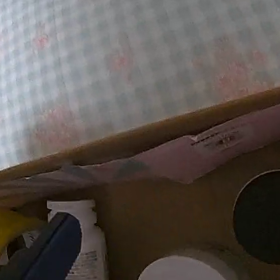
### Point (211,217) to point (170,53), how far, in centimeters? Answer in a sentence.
Taking depth into account, point (211,217) and point (170,53) are 12.0 centimeters apart.

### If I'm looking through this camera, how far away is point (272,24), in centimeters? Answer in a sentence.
Measured from the camera, point (272,24) is 18.9 centimeters away.

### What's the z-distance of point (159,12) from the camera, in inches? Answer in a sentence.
From the lens, point (159,12) is about 9.0 inches away.

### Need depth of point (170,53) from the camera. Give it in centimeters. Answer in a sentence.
In camera coordinates, point (170,53) has a depth of 22.2 centimeters.

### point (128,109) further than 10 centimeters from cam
yes

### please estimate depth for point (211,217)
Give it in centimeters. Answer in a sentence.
Point (211,217) has a depth from the camera of 20.0 centimeters.

